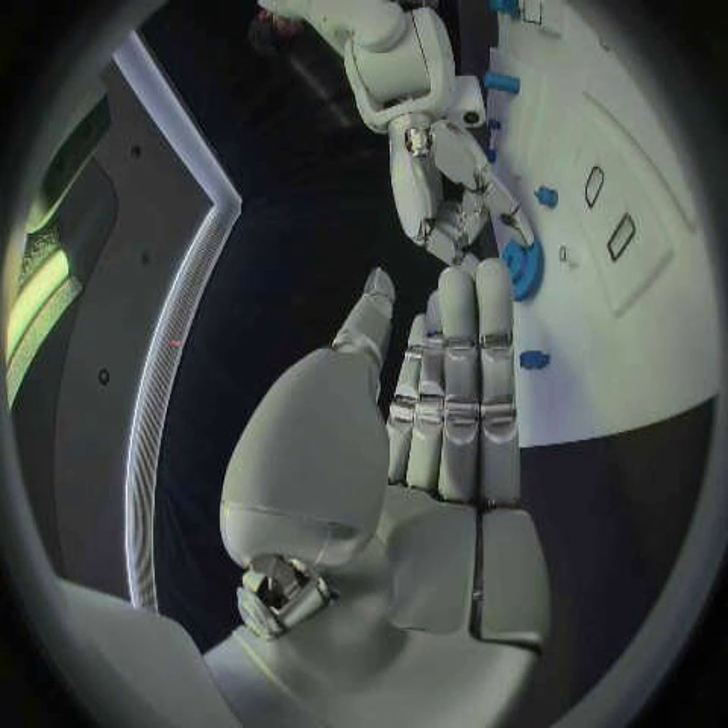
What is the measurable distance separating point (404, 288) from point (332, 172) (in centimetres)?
89.1

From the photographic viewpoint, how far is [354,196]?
37.99 inches

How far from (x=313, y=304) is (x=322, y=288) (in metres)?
0.07

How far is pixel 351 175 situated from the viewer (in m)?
1.02

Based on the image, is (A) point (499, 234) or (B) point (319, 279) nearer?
(A) point (499, 234)

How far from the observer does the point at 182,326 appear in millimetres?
1032

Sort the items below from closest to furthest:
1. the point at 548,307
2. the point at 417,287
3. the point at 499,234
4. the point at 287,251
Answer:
the point at 548,307, the point at 499,234, the point at 417,287, the point at 287,251

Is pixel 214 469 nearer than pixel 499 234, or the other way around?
pixel 499 234

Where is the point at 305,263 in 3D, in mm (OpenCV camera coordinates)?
(-306, -399, 939)

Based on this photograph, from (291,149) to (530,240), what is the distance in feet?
4.86

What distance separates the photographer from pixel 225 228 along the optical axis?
1.23 metres

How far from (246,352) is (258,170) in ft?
3.61

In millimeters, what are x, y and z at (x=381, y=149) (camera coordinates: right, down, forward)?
(77, -1019, 965)

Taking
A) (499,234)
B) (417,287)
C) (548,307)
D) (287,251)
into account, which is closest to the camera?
(548,307)

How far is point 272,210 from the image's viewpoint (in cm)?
116.5

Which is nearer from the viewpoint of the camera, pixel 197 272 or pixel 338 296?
pixel 338 296

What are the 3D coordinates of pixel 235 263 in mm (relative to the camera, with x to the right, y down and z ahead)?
(-875, -539, 1139)

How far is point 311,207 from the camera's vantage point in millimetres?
1043

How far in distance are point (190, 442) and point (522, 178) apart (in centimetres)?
151.7

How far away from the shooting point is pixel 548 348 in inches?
6.22

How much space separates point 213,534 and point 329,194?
1.62 meters

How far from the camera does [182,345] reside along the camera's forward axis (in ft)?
3.42

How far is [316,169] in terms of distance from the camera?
1.11 meters
